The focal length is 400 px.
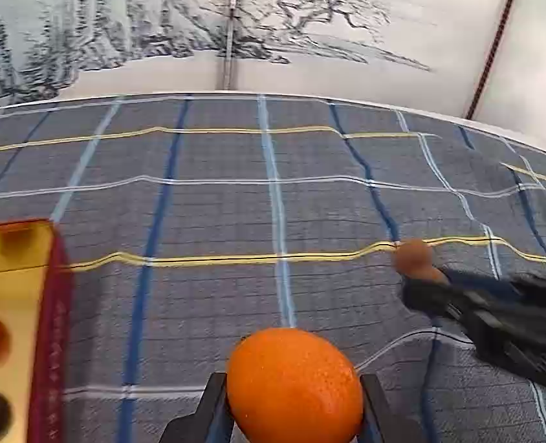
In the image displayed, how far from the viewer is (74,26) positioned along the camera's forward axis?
0.571 m

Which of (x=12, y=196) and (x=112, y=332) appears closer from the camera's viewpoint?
(x=112, y=332)

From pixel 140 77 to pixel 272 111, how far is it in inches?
11.52

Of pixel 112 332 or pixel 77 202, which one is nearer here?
pixel 112 332

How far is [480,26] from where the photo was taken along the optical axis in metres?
0.624

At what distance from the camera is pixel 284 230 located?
34.1cm

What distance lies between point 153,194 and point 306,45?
1.487ft

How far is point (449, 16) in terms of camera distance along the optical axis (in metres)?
0.619

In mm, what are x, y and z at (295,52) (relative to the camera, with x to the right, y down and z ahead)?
(37, -308, 675)

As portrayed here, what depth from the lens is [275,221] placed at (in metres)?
0.350

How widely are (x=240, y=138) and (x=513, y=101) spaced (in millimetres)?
627

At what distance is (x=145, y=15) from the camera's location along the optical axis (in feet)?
1.951

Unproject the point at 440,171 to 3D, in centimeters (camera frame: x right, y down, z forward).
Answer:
(20.7, -6.8, 46.6)

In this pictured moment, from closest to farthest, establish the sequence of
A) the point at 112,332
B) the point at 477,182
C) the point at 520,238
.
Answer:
the point at 112,332
the point at 520,238
the point at 477,182

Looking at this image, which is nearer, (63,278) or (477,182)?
(63,278)

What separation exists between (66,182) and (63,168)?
30 millimetres

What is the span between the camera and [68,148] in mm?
427

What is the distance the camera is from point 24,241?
0.259 metres

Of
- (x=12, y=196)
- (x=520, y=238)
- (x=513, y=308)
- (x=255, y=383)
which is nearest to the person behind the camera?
(x=255, y=383)

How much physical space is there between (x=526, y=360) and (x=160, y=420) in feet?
0.633

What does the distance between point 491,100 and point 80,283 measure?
80.9 cm

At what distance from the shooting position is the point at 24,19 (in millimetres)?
531

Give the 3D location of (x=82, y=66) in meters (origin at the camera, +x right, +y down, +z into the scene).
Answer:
(-0.341, -0.291, 0.623)
